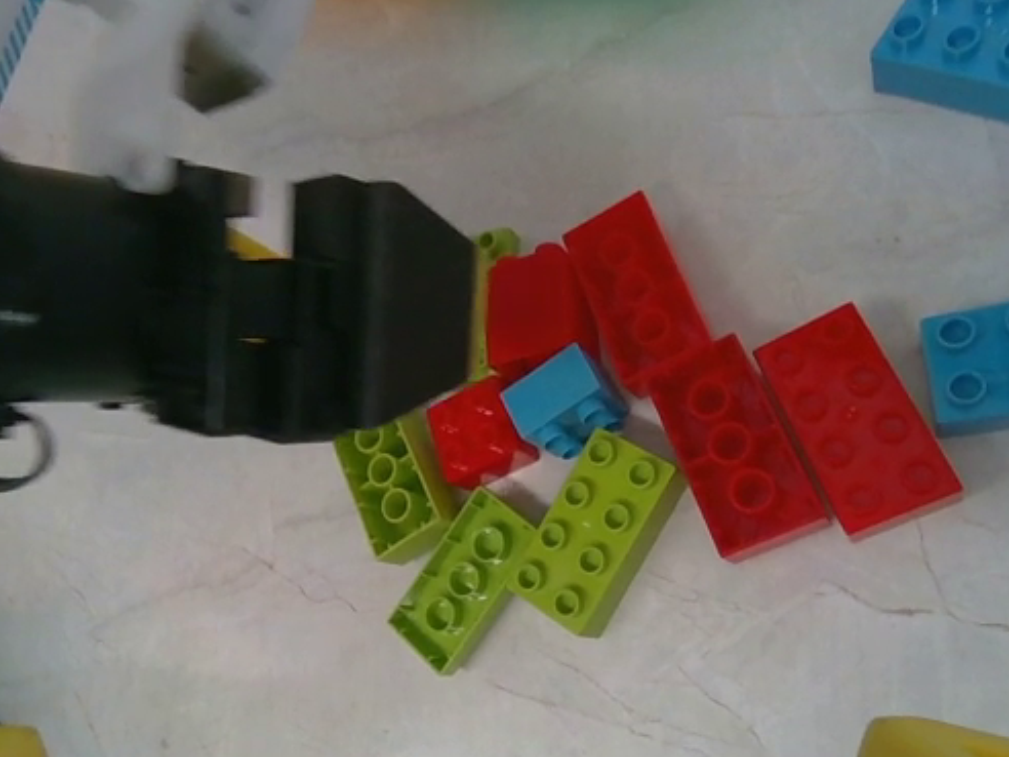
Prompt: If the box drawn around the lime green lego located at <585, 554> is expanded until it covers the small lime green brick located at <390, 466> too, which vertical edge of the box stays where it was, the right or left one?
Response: Right

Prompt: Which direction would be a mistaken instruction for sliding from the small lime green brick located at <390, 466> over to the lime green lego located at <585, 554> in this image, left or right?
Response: Left

